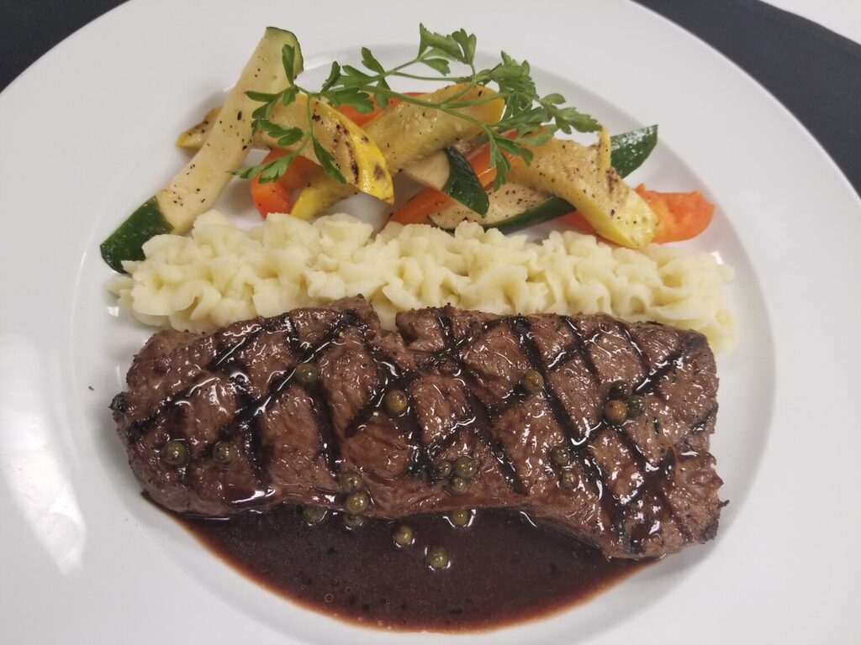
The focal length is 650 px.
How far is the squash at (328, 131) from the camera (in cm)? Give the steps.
Opposite edges: (179, 136), (393, 194)
Physical span ≈ 7.1 cm
Span in the image = sqrt((393 - 179)^2 + (194 - 136)^2) = 222 px
Depth = focal length * physical span / span in the image = 650 * 7.1 / 222 = 20.8 cm
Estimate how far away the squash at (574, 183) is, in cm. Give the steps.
Opposite edges: (515, 157), (650, 242)
Physical span ≈ 5.3 cm
Span in the image = sqrt((650 - 515)^2 + (242 - 157)^2) = 160 px
Depth = focal length * physical span / span in the image = 650 * 5.3 / 160 = 21.5 cm
